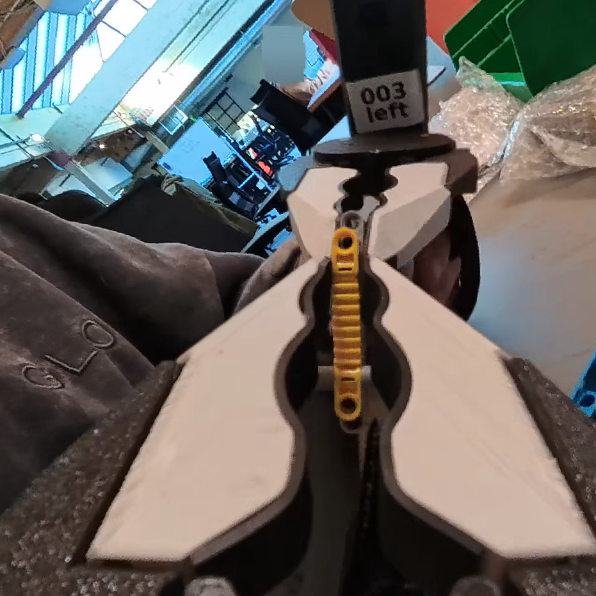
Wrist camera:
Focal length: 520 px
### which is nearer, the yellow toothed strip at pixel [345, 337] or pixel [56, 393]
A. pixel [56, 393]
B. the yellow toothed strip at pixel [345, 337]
B

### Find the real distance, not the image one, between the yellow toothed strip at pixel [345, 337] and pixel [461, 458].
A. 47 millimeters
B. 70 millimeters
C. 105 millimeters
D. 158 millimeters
B

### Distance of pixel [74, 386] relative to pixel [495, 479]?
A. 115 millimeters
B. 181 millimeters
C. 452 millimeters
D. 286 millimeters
D

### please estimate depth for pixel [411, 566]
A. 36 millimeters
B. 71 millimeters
B

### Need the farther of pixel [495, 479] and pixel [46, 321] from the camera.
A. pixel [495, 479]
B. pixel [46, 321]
B

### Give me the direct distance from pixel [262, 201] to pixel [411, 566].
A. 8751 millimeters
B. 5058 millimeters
B

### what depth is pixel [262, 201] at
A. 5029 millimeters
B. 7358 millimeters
A

